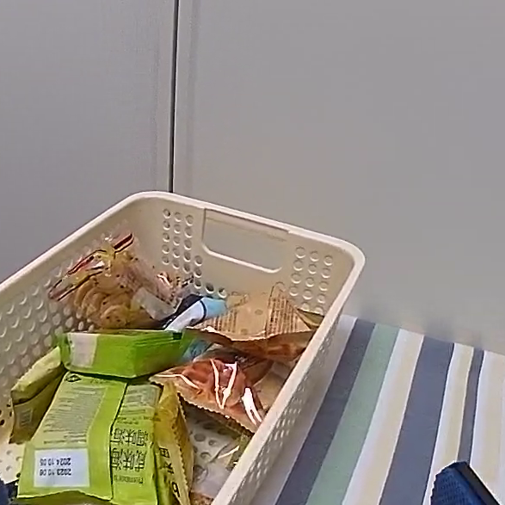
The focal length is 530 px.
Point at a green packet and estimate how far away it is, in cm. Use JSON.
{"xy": [127, 354], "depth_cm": 33.4}
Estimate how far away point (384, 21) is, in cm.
33.9
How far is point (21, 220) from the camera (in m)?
0.57
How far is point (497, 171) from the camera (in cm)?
37.2
